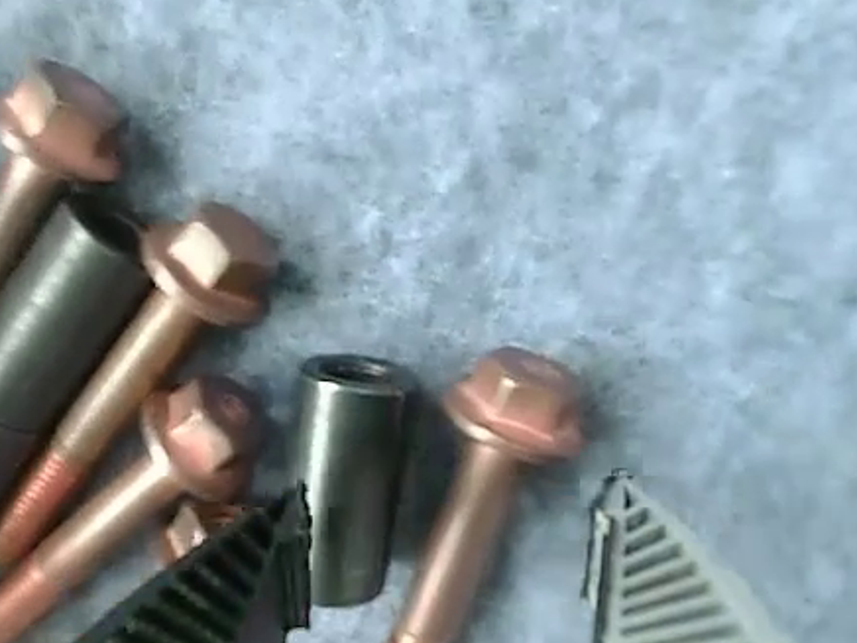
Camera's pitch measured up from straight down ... 13°
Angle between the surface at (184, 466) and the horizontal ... 13°
